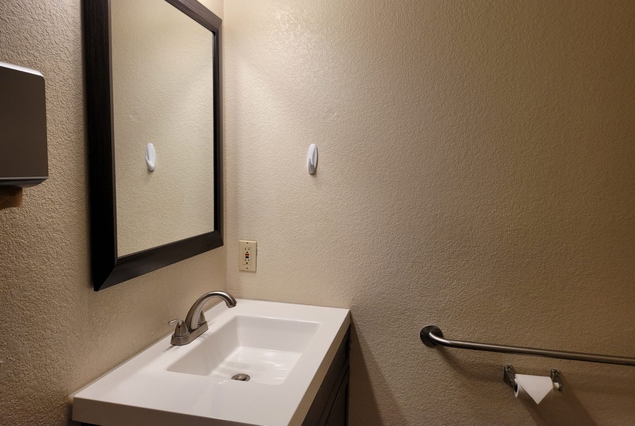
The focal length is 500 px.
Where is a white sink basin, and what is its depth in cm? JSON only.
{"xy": [249, 349], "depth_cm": 145.8}
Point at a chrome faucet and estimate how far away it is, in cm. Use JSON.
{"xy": [197, 318], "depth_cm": 131.2}
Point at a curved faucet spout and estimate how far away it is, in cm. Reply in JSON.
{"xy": [198, 306], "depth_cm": 130.4}
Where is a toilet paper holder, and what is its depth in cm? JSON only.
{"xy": [512, 373], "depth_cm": 144.6}
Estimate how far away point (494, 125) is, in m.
1.42
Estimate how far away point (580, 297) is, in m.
1.41
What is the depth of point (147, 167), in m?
1.22
